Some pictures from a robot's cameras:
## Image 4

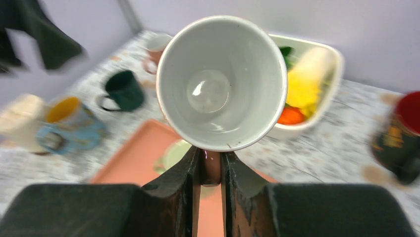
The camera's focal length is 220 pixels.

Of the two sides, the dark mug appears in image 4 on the left.
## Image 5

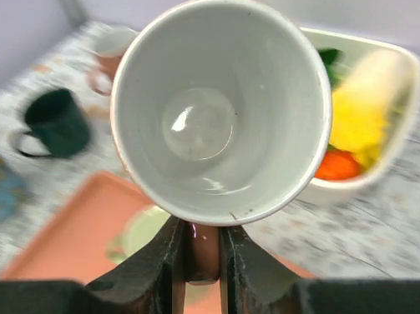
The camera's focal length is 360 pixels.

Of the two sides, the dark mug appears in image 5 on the left.
